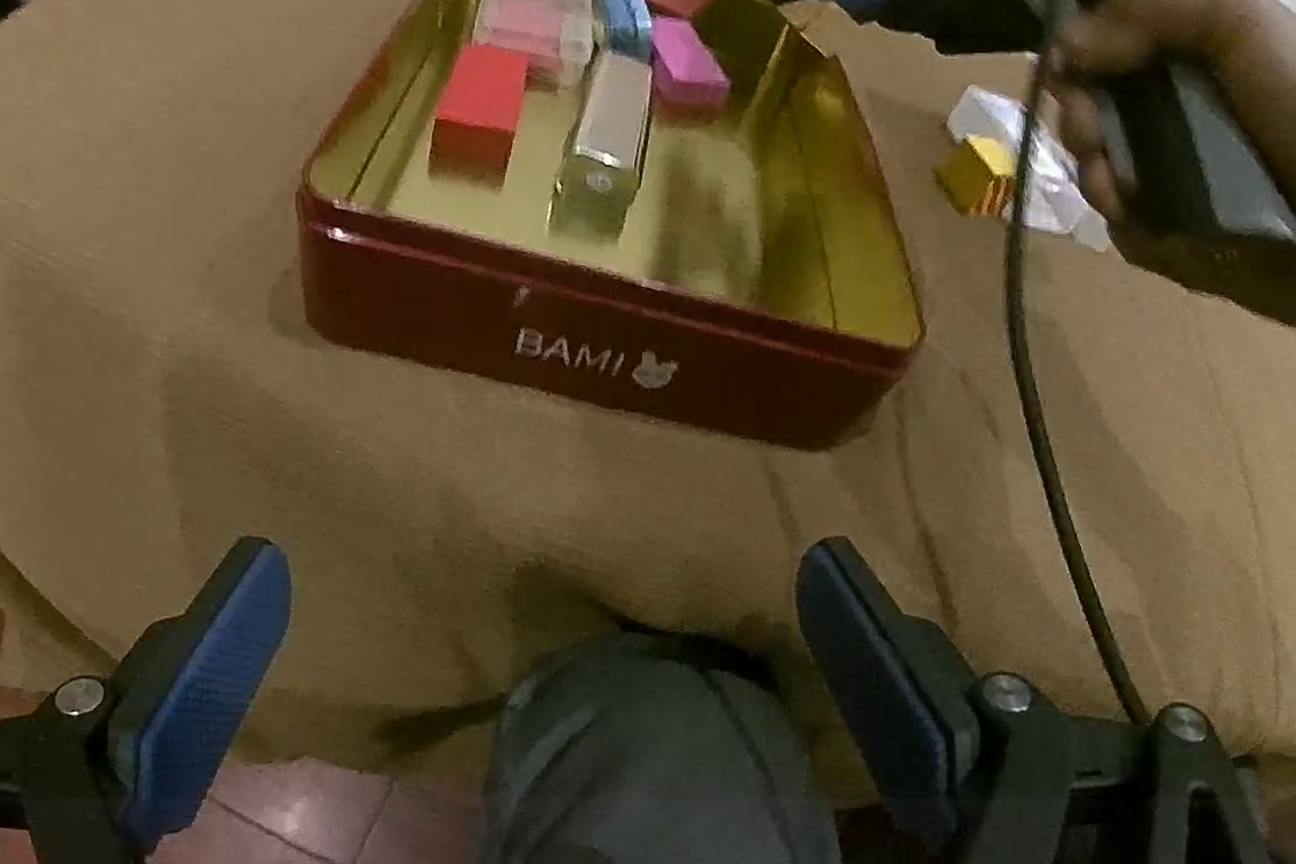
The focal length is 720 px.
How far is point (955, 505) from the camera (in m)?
0.22
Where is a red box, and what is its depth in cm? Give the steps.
Position in the image: (479, 122)
Edge pixels: (437, 104), (519, 120)
Apparent size = √((519 − 437)² + (120 − 104)²) = 84 px
Actual size ≈ 3.2 cm
Distance = focal length × actual size ÷ apparent size = 720 × 3.2 ÷ 84 = 27.4 cm
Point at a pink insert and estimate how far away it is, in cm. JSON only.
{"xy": [538, 21], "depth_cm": 30.3}
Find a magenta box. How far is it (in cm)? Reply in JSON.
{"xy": [688, 62], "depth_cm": 31.5}
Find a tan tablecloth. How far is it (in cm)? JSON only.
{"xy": [85, 306], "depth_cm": 21.2}
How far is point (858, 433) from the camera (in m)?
0.23
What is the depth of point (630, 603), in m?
0.20
